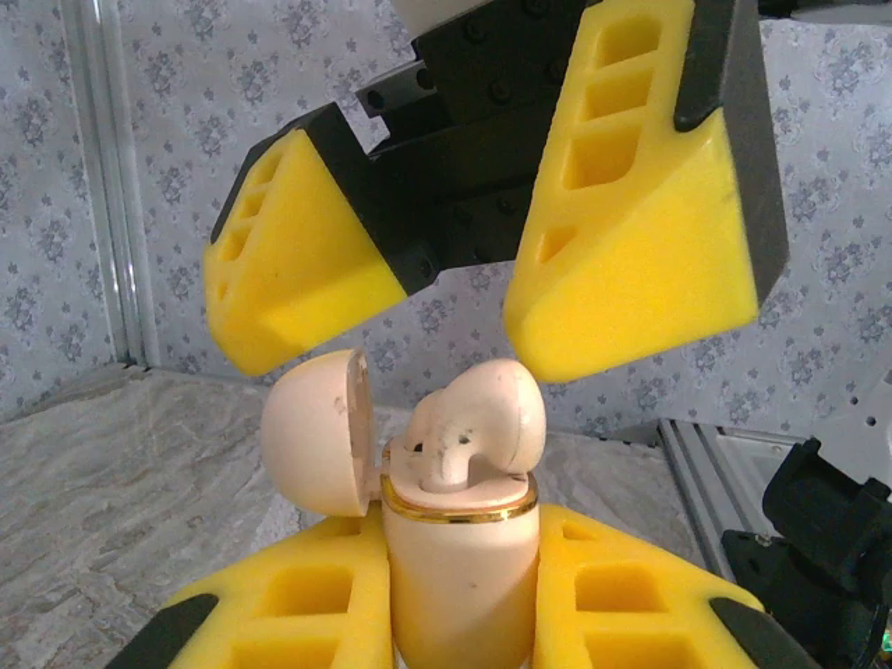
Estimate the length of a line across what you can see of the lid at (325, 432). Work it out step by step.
Real span: about 1.5 cm
Endpoints: (261, 432), (374, 432)
Apparent span = 374 - 261 = 113 px
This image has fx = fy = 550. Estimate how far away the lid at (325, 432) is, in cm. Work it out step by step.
Distance = focal length * real span / apparent span = 550 * 1.5 / 113 = 7.3 cm
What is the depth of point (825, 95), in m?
0.559
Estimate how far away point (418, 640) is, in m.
0.069
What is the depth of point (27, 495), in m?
0.470
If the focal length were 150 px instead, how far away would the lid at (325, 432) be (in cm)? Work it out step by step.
Distance = focal length * real span / apparent span = 150 * 1.5 / 113 = 2.0 cm
